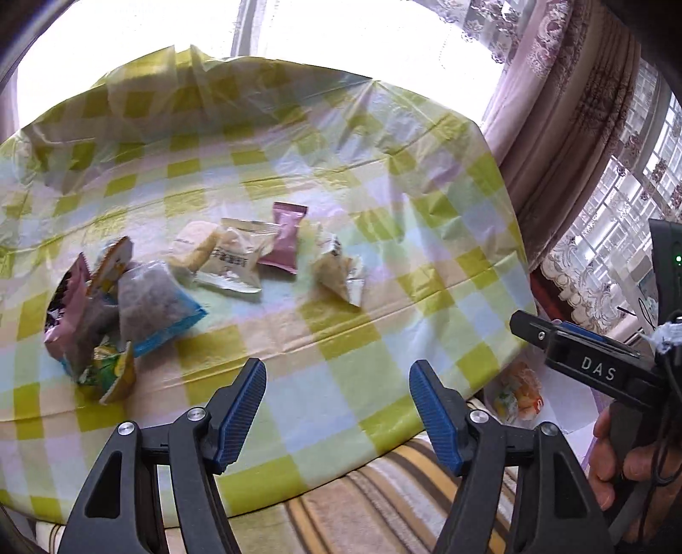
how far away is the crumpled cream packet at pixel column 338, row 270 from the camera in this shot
Approx. 9.2 in
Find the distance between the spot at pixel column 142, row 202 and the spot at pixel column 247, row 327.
Approx. 9.7 in
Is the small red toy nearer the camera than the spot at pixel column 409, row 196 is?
No small red toy in view, so I can't say.
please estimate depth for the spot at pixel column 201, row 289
Approx. 8.5 in
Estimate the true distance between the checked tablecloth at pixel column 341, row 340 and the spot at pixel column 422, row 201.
Approx. 10.4 in
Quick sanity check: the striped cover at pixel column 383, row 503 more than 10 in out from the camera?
No
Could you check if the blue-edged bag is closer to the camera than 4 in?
No
